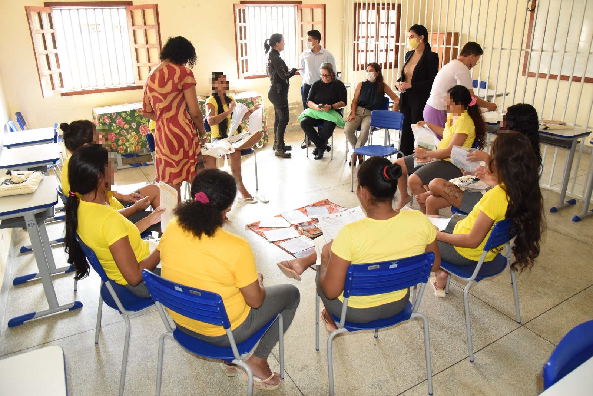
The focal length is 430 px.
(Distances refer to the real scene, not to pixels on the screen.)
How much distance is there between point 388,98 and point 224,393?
414 cm

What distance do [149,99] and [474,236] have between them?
2.52 metres

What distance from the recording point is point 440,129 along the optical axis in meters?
3.86

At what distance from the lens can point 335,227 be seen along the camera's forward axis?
2.32m

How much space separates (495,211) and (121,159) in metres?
5.04

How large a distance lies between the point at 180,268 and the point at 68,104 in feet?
16.6

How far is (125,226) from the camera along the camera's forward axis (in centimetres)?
201

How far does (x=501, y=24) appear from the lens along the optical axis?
6.82m

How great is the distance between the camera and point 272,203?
171 inches

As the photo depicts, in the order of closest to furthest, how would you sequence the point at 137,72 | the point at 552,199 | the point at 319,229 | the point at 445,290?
the point at 445,290
the point at 319,229
the point at 552,199
the point at 137,72

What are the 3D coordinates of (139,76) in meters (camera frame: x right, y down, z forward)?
(-2.25, -1.75, 6.14)

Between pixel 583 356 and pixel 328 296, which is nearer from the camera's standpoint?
pixel 583 356

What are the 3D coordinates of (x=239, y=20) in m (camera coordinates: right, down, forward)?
(-0.86, -2.67, 6.42)

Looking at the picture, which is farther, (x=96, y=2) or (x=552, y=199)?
(x=96, y=2)

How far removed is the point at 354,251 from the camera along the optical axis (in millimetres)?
1755

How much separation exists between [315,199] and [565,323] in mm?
2434

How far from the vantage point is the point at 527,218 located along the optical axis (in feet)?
6.93

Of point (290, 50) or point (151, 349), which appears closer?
point (151, 349)

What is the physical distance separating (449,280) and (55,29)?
5615 mm

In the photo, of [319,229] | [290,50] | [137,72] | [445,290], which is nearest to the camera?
[445,290]

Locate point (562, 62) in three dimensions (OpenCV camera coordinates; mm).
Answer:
(2521, -1289, 4062)

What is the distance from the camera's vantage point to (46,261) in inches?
106

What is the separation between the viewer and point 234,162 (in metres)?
4.34
